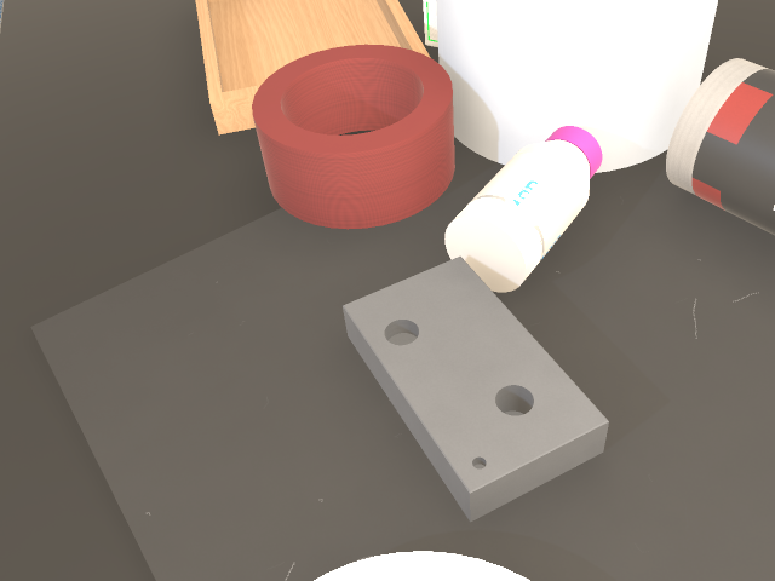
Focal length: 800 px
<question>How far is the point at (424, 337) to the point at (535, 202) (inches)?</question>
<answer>3</answer>
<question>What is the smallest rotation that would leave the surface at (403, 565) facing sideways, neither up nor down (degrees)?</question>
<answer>44</answer>
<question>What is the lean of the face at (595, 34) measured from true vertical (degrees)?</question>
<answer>0</answer>
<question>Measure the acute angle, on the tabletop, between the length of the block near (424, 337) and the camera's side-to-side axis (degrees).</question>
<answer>63</answer>
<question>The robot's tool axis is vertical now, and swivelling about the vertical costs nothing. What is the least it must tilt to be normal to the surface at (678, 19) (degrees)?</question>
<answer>90</answer>
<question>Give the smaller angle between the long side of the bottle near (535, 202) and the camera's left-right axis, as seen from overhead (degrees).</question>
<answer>54</answer>
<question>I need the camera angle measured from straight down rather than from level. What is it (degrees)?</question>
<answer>45</answer>
